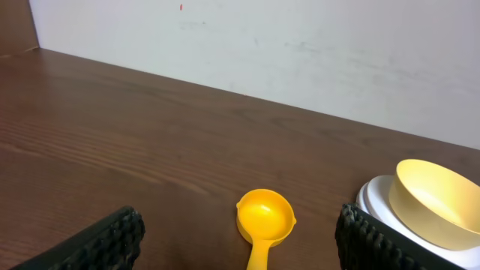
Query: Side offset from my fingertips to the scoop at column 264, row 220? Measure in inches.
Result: right by 1.1 inches
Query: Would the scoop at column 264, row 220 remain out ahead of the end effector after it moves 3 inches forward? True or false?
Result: true
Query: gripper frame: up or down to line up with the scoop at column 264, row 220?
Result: down
